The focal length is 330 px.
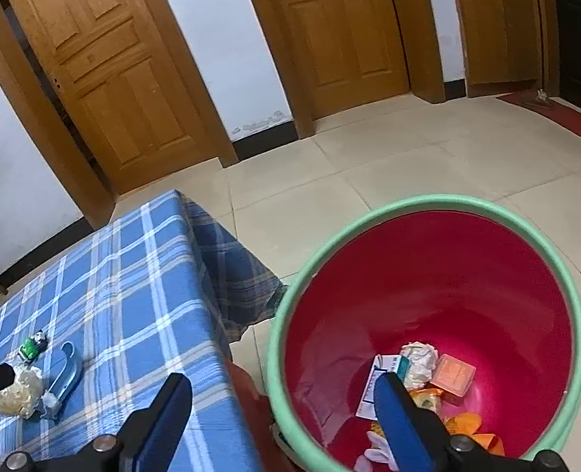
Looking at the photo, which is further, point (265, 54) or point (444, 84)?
point (444, 84)

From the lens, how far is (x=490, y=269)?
0.274 m

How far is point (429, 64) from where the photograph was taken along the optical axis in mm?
1706

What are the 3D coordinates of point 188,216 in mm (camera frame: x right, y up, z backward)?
(-144, 31, -456)

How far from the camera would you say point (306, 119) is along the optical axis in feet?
5.832

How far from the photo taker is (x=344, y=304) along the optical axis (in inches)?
12.89

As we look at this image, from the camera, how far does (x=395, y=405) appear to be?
86mm

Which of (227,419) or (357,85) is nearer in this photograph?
(227,419)

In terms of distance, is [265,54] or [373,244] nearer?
[373,244]

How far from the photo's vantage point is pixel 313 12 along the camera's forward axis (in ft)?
5.255

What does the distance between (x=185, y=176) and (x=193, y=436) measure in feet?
6.249

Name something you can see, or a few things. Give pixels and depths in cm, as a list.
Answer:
- red bin (458, 264): 30.2 cm
- wad (14, 393): 19.3 cm

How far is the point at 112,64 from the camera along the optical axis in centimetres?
153.4

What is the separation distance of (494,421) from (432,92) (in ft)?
6.573

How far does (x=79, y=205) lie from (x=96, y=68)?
2.785 feet

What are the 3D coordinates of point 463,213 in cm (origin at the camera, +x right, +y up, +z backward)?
(15.1, 2.5, -26.2)

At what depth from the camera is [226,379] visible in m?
0.193

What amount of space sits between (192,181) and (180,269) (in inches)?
64.65
